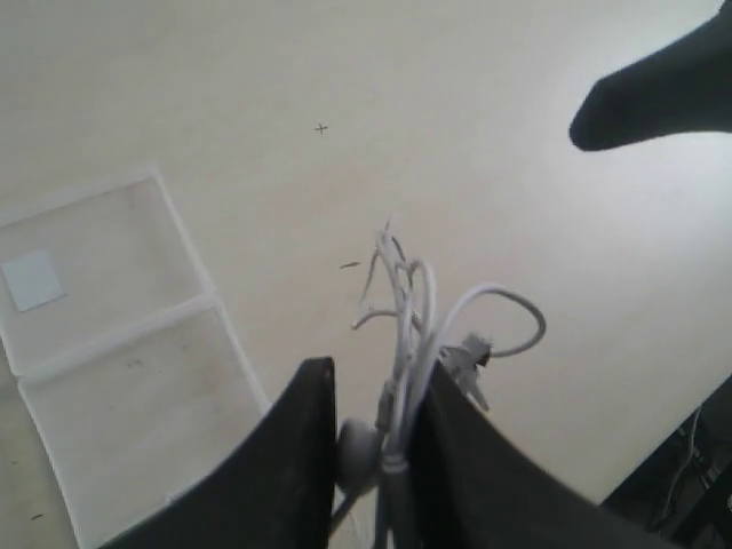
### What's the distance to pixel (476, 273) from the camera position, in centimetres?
around 40.3 centimetres

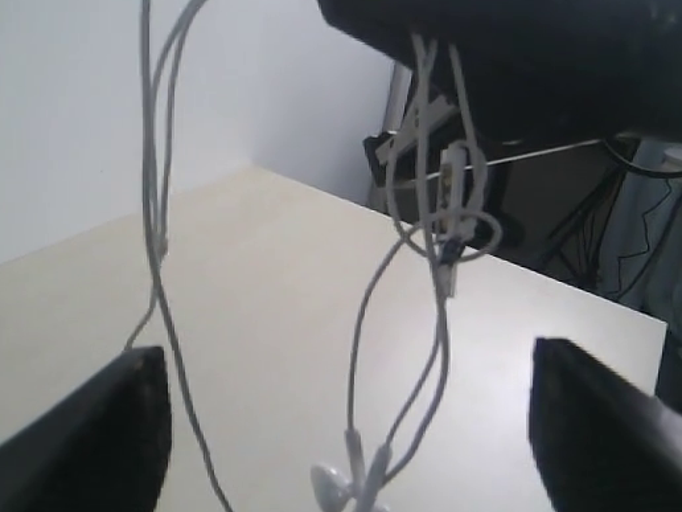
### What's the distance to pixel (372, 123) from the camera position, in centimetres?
around 153.2 centimetres

